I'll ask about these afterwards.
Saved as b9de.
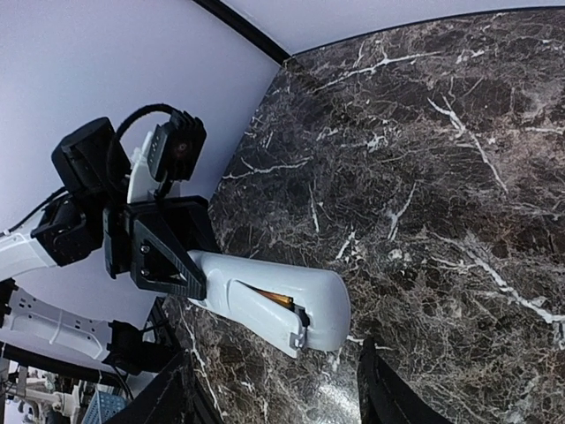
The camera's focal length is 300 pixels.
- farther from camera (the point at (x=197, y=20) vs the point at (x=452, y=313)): point at (x=197, y=20)
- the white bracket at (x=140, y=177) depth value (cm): 23.3
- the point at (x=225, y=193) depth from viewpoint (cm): 65.2
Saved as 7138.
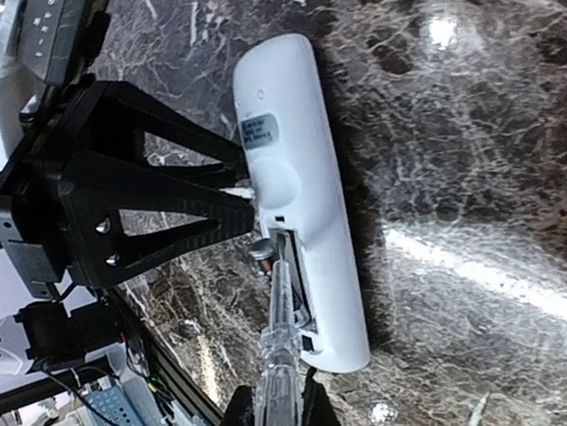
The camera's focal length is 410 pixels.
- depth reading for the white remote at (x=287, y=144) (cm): 14.7
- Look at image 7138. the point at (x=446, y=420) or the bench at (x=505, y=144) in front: bench at (x=505, y=144)
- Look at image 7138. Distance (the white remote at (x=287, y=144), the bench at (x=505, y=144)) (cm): 7.5
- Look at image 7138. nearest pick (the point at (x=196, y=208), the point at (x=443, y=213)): point at (x=443, y=213)
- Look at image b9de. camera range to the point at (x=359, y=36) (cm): 51.3
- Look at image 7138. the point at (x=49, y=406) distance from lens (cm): 106.9
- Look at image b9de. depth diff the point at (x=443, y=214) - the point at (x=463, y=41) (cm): -4.1
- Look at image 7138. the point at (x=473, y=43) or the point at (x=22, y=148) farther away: point at (x=22, y=148)
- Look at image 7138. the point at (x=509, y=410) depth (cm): 12.4
